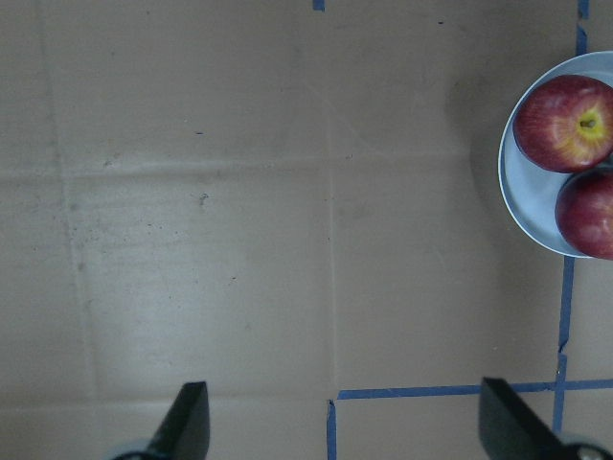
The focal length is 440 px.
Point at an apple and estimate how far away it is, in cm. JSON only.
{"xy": [562, 125], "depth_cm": 34.4}
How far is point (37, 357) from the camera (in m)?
0.446
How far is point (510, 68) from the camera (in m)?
0.401
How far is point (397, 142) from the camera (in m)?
0.412
